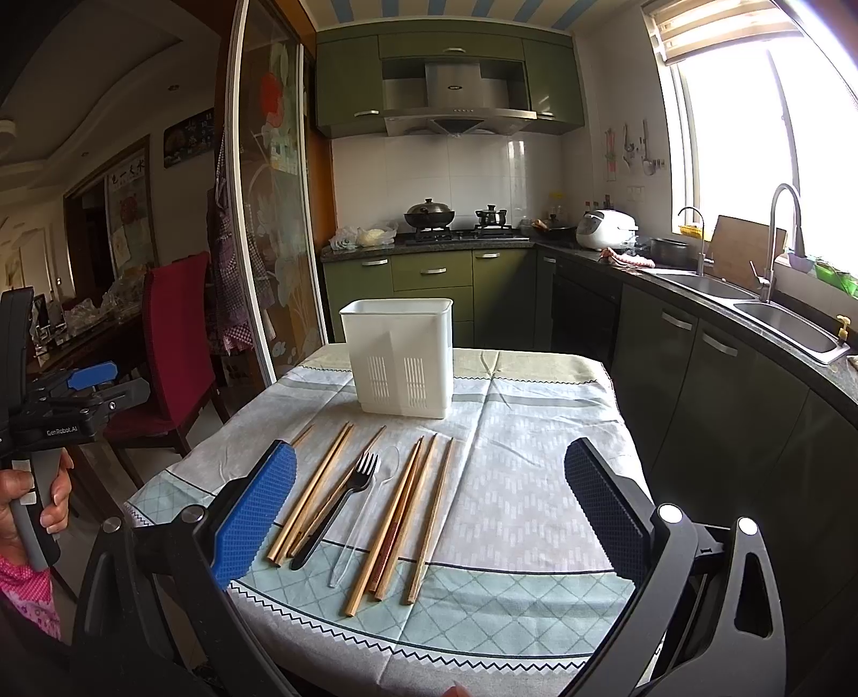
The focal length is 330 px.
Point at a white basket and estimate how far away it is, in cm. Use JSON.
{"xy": [400, 342], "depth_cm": 41.8}
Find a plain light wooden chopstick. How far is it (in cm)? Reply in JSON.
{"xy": [442, 475], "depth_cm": 35.5}
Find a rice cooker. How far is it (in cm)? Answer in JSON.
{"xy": [603, 228], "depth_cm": 137.1}
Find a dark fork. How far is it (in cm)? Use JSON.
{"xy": [359, 480], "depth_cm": 35.4}
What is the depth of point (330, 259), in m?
1.802
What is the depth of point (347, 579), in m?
0.239
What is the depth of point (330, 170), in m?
2.024
